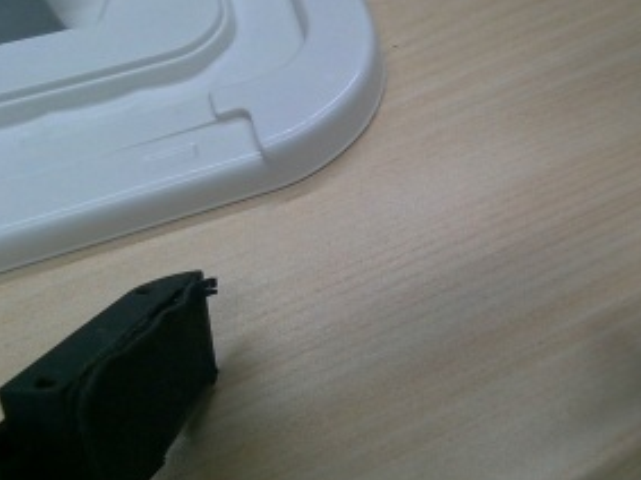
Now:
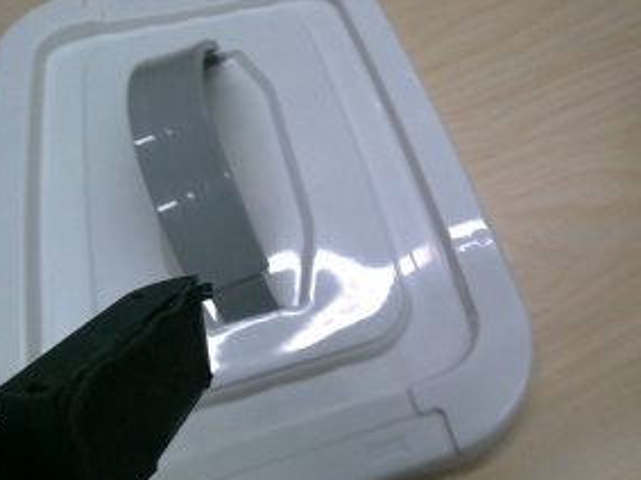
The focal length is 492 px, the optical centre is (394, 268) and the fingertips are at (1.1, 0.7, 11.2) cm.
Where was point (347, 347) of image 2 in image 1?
[143, 60]
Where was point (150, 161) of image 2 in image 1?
out of view
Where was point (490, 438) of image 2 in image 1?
[308, 139]
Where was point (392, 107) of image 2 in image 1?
out of view
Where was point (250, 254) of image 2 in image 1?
out of view
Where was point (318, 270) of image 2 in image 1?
out of view
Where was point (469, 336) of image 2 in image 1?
[300, 42]
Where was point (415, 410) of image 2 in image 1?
[215, 116]
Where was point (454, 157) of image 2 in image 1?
out of view
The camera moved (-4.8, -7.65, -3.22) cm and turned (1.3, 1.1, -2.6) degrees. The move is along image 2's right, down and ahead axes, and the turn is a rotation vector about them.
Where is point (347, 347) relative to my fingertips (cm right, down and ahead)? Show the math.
In image 1: (143, 60)
Lens distortion: small
With the camera's turn undone = (143, 60) rotated by (-1.3, -1.1, 2.6) degrees = (143, 60)
Parallax in y = 60 - 347 = -287 px
Pixels from centre = 60 - 268 = -208 px
Depth = (focal length × move down - pixels from centre × move ahead) / parallax = (492 × (-7.65) - (-208) × (-3.22)) / (-287) = (-3763.8 - 669.76) / (-287) = -4433.56 / (-287) = 15.4 cm
Right of the camera = (x - centre x) × depth / focal length = (347 - 394) × 15.4 / 492 = -1.5 cm
Down from the camera = (y - centre y) × depth / focal length = (347 - 268) × 15.4 / 492 = 2.5 cm
From the fingertips = (right, down, depth) - fingertips = (-1.5, 2.5, 15.4) - (1.1, 0.7, 11.2) = (-2.6, 1.8, 4.2) cm
Between the fingers? no
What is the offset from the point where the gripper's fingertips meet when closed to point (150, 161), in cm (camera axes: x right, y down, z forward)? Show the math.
In image 1: out of view, so can't triangulate
Depth ≈ 14.3 cm
Right of the camera = (x - centre x) × depth / focal length = (150 - 394) × 14.3 / 492 = -7.1 cm
Down from the camera = (y - centre y) × depth / focal length = (161 - 268) × 14.3 / 492 = -3.1 cm
From the fingertips = (right, down, depth) - fingertips = (-7.1, -3.1, 14.3) - (1.1, 0.7, 11.2) = (-8.2, -3.8, 3.1) cm
Between the fingers? no
